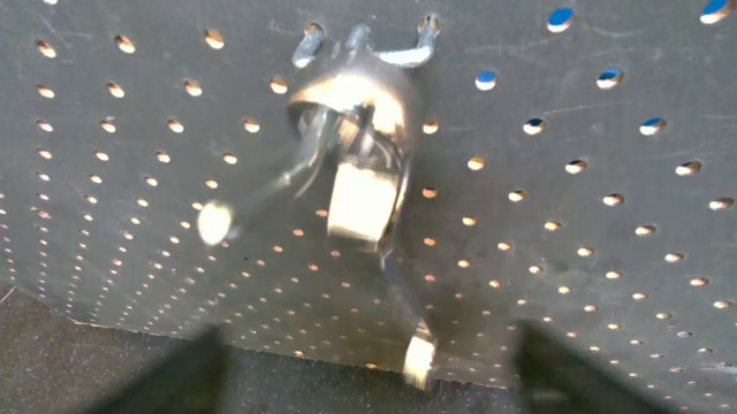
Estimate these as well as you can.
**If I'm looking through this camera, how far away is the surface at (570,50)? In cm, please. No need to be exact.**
8 centimeters

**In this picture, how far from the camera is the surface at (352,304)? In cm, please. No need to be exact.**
19 centimeters

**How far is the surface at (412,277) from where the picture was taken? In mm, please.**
159 millimeters

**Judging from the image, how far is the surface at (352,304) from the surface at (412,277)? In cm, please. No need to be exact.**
4 centimeters

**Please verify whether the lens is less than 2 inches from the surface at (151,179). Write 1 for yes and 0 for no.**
0

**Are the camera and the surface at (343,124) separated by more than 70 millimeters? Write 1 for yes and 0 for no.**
1

